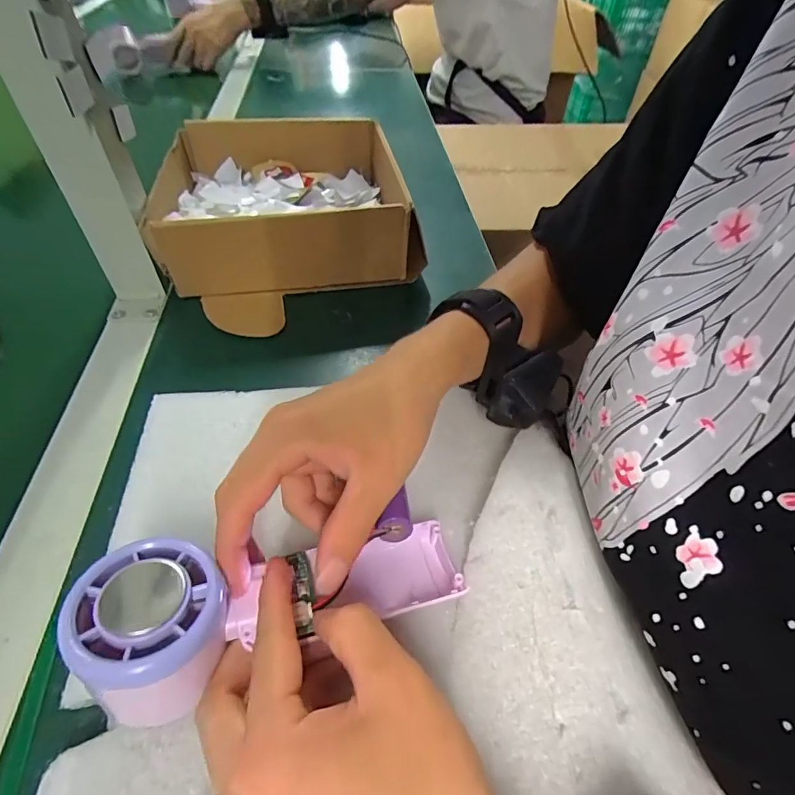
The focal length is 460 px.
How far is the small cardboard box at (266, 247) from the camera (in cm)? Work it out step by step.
Endpoints: (141, 231), (421, 231)
Real size ≈ 27.4 cm
Size in the image = 421 - 141 = 280 px
Depth = focal length × real size / size in the image = 460 × 27.4 / 280 = 45.0 cm
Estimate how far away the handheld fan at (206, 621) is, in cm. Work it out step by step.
Endpoints: (71, 675), (431, 519)
Real size ≈ 17.8 cm
Size in the image = √((431 - 71)² + (675 - 519)²) = 392 px
Depth = focal length × real size / size in the image = 460 × 17.8 / 392 = 20.9 cm
